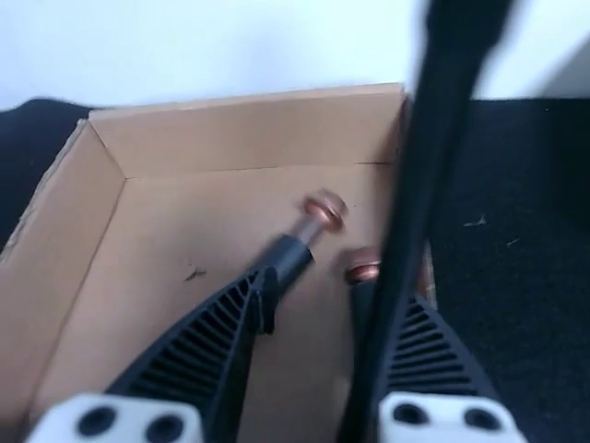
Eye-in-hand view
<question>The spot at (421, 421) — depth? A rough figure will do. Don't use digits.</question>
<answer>eight centimetres</answer>
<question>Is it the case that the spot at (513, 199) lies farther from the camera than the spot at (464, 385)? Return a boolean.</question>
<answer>true</answer>
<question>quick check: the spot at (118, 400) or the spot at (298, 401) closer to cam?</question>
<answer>the spot at (118, 400)</answer>
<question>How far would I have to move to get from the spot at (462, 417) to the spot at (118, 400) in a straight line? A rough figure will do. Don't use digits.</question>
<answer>six centimetres</answer>
